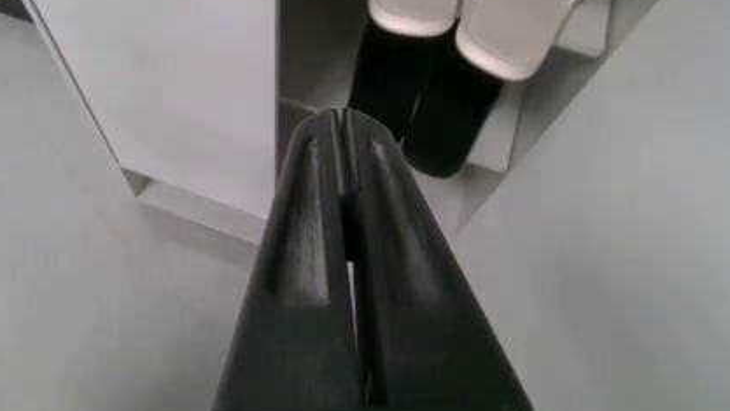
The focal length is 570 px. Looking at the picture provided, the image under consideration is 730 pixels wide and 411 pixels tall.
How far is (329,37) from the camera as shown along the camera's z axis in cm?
78.3

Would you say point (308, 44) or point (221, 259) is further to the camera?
point (221, 259)

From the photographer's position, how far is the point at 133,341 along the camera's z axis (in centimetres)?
101.5

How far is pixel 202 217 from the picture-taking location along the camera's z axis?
3.573 feet

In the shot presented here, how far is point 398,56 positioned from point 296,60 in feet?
0.464

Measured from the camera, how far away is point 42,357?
3.217 ft

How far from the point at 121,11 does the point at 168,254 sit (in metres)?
0.627

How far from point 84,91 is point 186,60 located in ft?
0.793

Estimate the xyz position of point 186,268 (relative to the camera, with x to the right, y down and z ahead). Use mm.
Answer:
(-343, 120, 1075)

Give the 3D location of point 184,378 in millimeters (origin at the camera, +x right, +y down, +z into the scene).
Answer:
(-321, 307, 1007)

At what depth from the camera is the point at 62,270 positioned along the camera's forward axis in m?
1.040

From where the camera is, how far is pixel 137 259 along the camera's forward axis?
1067 mm

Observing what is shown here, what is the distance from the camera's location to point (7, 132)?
1.127 m

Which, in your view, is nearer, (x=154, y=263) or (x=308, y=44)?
(x=308, y=44)

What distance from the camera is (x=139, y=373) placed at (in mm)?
998

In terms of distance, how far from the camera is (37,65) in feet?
3.841

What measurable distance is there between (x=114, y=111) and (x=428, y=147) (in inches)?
17.25

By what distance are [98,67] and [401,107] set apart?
390 mm

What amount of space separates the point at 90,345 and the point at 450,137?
2.424 feet

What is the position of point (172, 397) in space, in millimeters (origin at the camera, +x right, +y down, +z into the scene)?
(-338, 336, 992)
